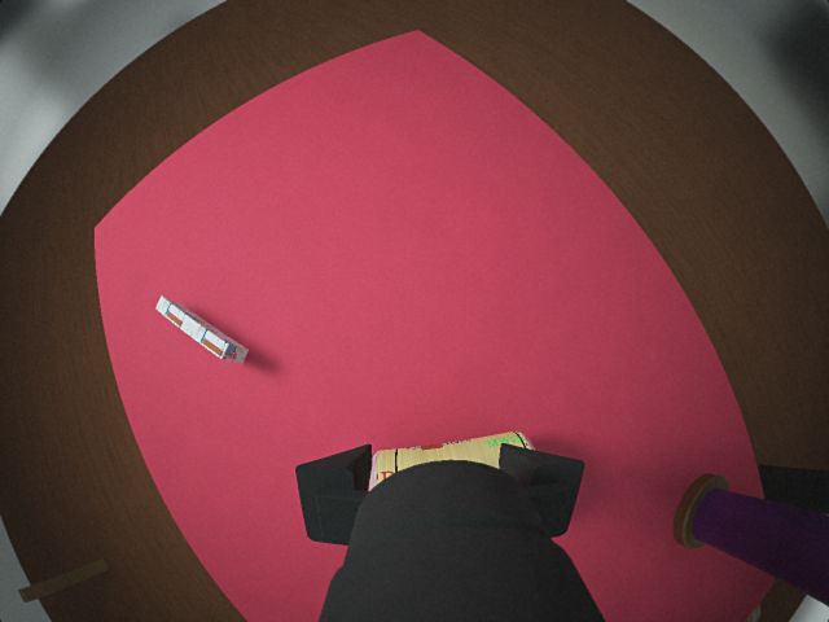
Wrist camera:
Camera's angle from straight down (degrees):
14
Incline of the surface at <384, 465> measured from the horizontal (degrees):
58
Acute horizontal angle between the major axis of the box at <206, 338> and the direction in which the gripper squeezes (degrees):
25
